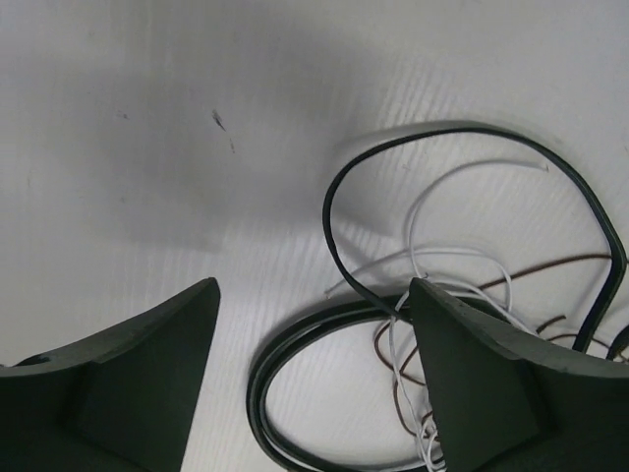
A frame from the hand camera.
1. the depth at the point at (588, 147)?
Around 15.5 centimetres
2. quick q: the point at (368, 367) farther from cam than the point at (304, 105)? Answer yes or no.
Yes
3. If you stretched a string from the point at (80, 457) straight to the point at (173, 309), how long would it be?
Around 4.5 centimetres
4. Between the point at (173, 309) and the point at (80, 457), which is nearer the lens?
The point at (80, 457)
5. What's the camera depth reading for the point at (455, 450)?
Around 10.0 centimetres
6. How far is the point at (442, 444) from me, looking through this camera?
Around 11.0 centimetres
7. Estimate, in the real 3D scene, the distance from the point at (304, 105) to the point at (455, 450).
Around 11.9 centimetres
